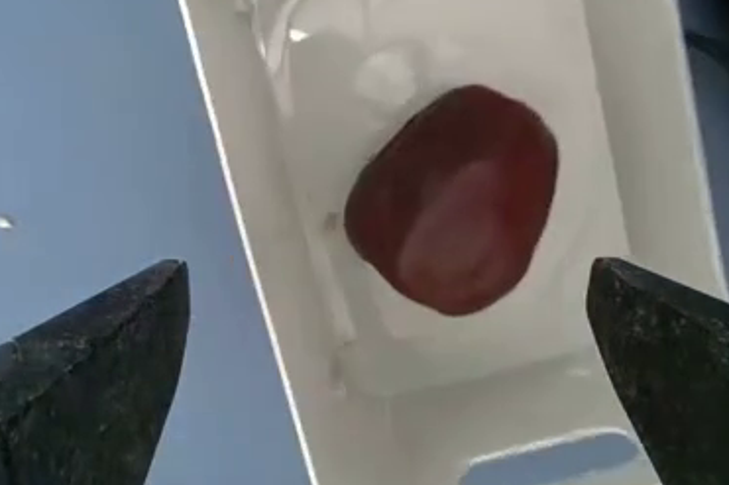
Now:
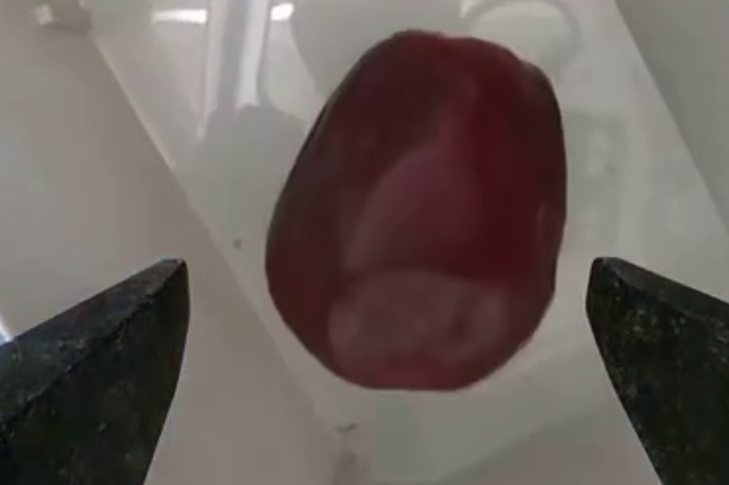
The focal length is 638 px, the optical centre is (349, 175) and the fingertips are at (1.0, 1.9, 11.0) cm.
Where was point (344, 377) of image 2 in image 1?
[398, 290]
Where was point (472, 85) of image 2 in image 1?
[516, 130]
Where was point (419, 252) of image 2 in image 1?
[465, 221]
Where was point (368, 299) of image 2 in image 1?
[428, 242]
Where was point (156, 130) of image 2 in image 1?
[284, 95]
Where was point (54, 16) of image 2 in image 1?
[244, 6]
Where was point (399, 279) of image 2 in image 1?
[451, 234]
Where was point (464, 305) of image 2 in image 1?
[483, 260]
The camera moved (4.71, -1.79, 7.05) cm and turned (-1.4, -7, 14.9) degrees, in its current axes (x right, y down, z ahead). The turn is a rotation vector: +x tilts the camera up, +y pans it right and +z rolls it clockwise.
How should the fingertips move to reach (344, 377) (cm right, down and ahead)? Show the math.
Same point in image 1: (398, 290)
Lens distortion: small
With the camera's turn undone = (398, 290) rotated by (1.4, 7, -14.9) degrees = (503, 249)
Shift in x = 503 - 344 = 159 px
Pixels from centre = 503 - 349 = 154 px
Depth = (focal length × move right - pixels from centre × move ahead) / shift = (638 × 4.71 - 154 × 7.05) / 159 = (3004.98 - 1085.7) / 159 = 1919.28 / 159 = 12.1 cm
Right of the camera = (x - centre x) × depth / focal length = (344 - 349) × 12.1 / 638 = -0.1 cm
Down from the camera = (y - centre y) × depth / focal length = (377 - 175) × 12.1 / 638 = 3.8 cm
From the fingertips = (right, down, depth) - fingertips = (-0.1, 3.8, 12.1) - (1.0, 1.9, 11.0) = (-1.1, 1.9, 1.1) cm
Between the fingers? no
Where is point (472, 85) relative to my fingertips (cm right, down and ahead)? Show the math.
Same point in image 1: (516, 130)
Lens distortion: small
With the camera's turn undone = (516, 130) rotated by (1.4, 7, -14.9) degrees = (582, 59)
Shift in x = 582 - 472 = 110 px
Pixels from centre = 582 - 349 = 233 px
Depth = (focal length × move right - pixels from centre × move ahead) / shift = (638 × 4.71 - 233 × 7.05) / 110 = (3004.98 - 1642.65) / 110 = 1362.33 / 110 = 12.4 cm
Right of the camera = (x - centre x) × depth / focal length = (472 - 349) × 12.4 / 638 = 2.4 cm
Down from the camera = (y - centre y) × depth / focal length = (85 - 175) × 12.4 / 638 = -1.7 cm
From the fingertips = (right, down, depth) - fingertips = (2.4, -1.7, 12.4) - (1.0, 1.9, 11.0) = (1.4, -3.6, 1.4) cm
Between the fingers? no
